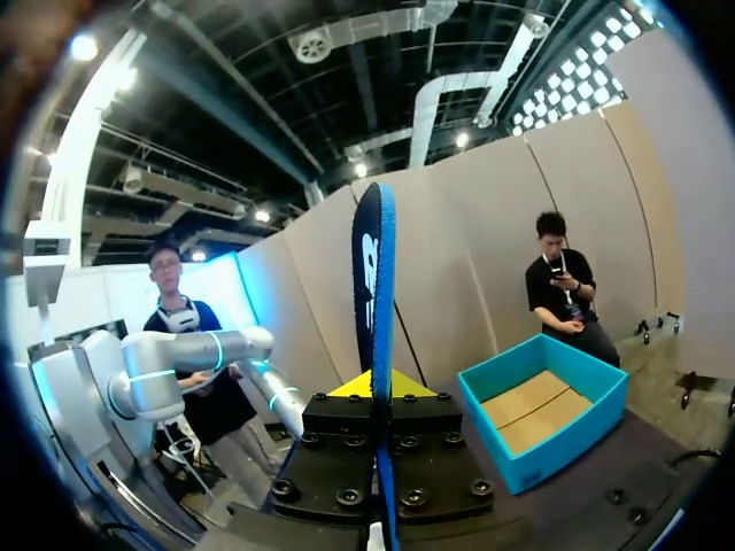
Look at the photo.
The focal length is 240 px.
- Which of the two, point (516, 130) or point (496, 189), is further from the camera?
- Point (516, 130)
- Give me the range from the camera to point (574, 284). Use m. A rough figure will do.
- 1.1 m
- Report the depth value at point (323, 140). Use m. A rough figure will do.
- 4.8 m
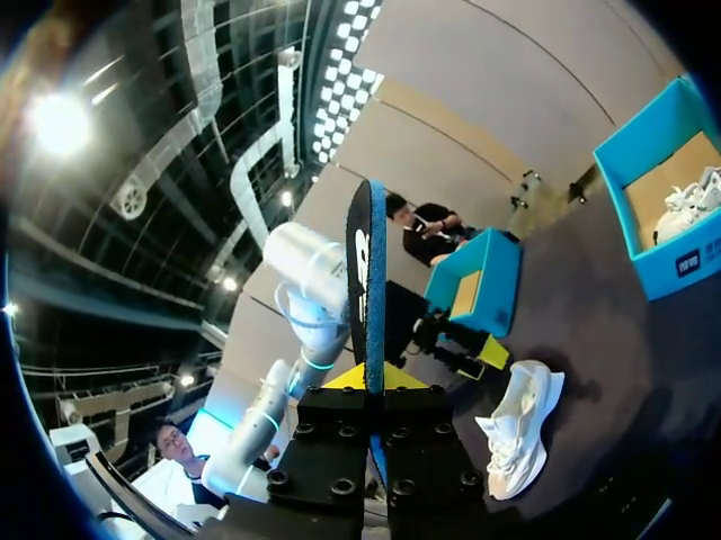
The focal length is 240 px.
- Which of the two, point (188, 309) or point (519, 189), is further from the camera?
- Point (188, 309)
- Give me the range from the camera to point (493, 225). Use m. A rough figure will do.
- 2.2 m
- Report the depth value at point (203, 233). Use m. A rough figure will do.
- 4.3 m
